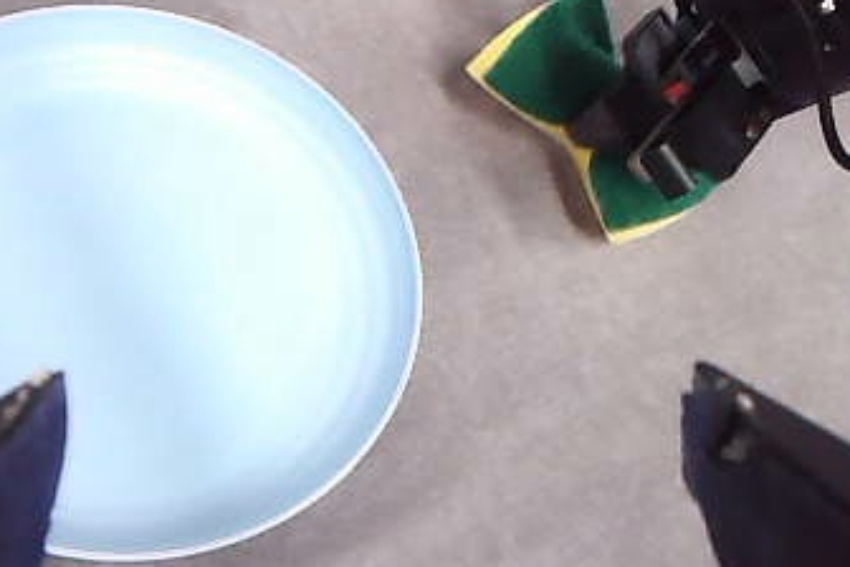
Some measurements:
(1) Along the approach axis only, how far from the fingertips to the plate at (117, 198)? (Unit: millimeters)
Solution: 266
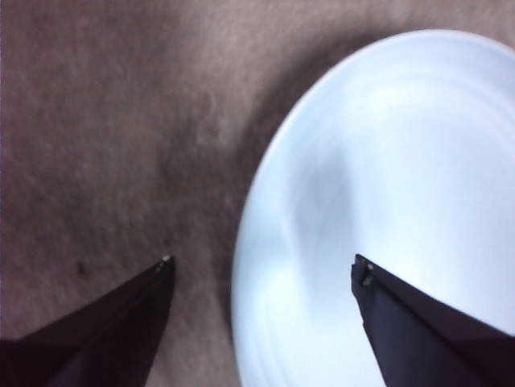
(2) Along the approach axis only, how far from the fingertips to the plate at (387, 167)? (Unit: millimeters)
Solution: 48
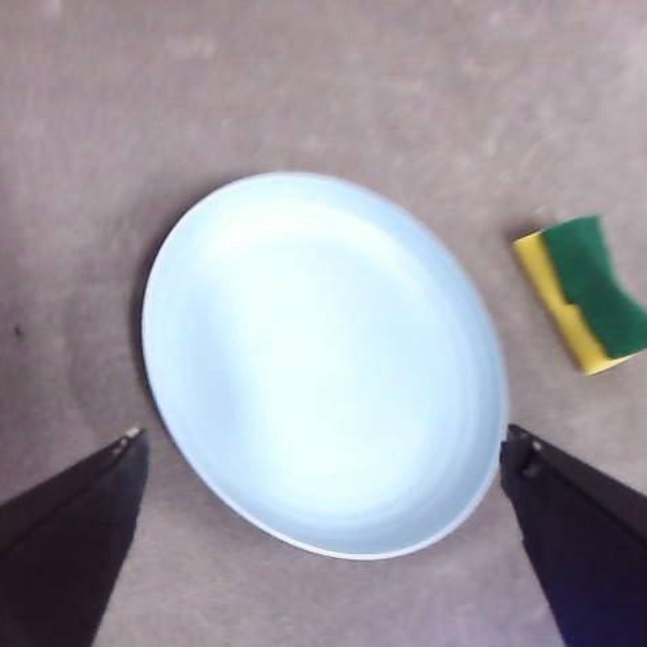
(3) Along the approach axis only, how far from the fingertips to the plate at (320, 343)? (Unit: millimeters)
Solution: 189
